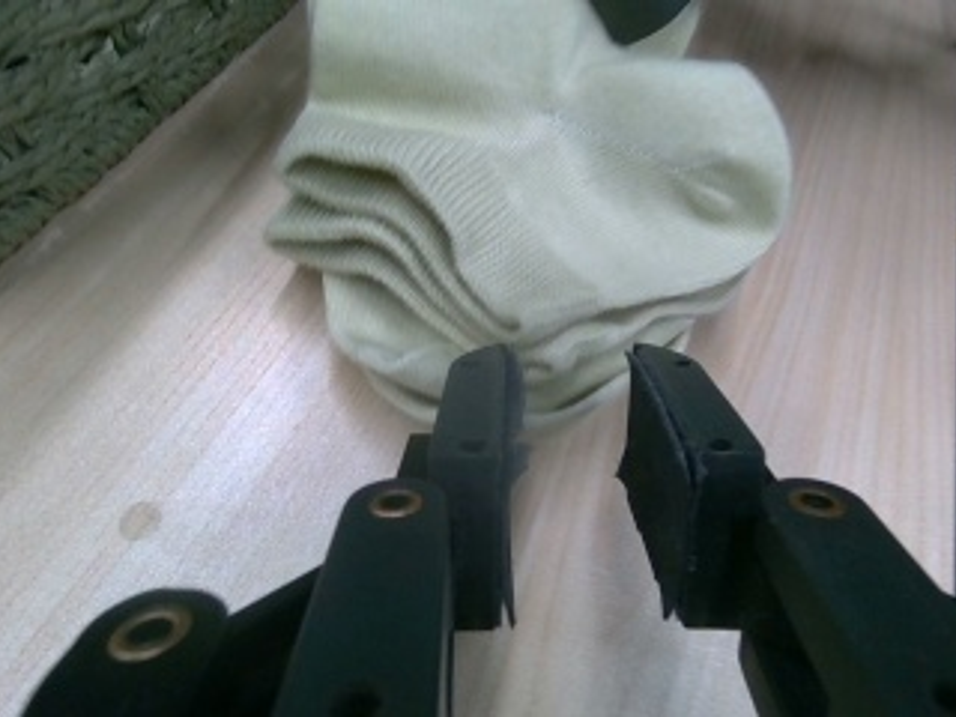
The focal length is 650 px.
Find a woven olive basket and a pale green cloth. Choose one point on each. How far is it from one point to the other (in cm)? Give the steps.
Woven olive basket: pixel (25, 88), depth ≈ 10.9 cm
Pale green cloth: pixel (536, 171), depth ≈ 10.2 cm
Offset in the image plane ≈ 8.8 cm
Depth offset = 10.9 - 10.2 = 0.7 cm
Straight-line distance = √(offset in the image plane² + depth offset²) = √(8.8² + 0.7²) = 8.8 cm
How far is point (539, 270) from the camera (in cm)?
9.9
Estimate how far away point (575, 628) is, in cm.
11.4
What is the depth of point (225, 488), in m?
0.11
